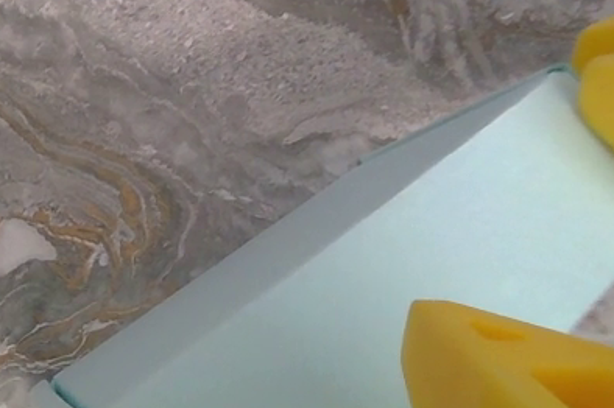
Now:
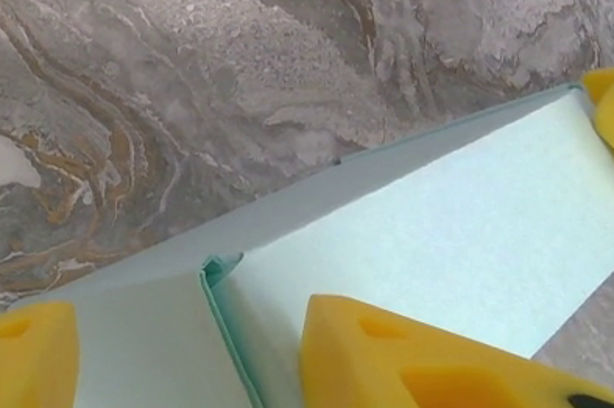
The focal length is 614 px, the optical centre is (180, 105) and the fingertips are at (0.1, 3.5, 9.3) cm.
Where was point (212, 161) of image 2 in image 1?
[229, 195]
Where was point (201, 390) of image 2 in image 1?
out of view
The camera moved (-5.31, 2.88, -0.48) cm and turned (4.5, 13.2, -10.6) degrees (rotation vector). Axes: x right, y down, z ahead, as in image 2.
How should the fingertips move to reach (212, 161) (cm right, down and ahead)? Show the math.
Match in image 1: (229, 195)
Lens distortion: small
With the camera's turn undone = (229, 195) rotated by (-4.5, -13.2, 10.6) degrees = (65, 241)
Shift in x = 65 − 212 = -147 px
Pixels from centre = 65 − 180 = -115 px
Depth = (focal length × move right − pixels from centre × move ahead) ÷ shift = (614 × (-5.31) − (-115) × (-0.48)) ÷ (-147) = (-3260.34 − 55.2) ÷ (-147) = -3315.54 ÷ (-147) = 22.6 cm
Right of the camera = (x − centre x) × depth ÷ focal length = (212 − 180) × 22.6 ÷ 614 = 1.2 cm
Down from the camera = (y − centre y) × depth ÷ focal length = (161 − 105) × 22.6 ÷ 614 = 2.1 cm
From the fingertips = (right, down, depth) − fingertips = (1.2, 2.1, 22.6) − (0.1, 3.5, 9.3) = (1.1, -1.4, 13.3) cm
Between the fingers? no
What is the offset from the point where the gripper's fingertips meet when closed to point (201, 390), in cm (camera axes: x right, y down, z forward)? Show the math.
Match in image 1: out of view, so can't triangulate
Estimated depth ≈ 10.3 cm
Right of the camera = (x − centre x) × depth ÷ focal length = (201 − 180) × 10.3 ÷ 614 = 0.4 cm
Down from the camera = (y − centre y) × depth ÷ focal length = (390 − 105) × 10.3 ÷ 614 = 4.8 cm
From the fingertips = (right, down, depth) − fingertips = (0.4, 4.8, 10.3) − (0.1, 3.5, 9.3) = (0.3, 1.3, 1.0) cm
Between the fingers? maybe
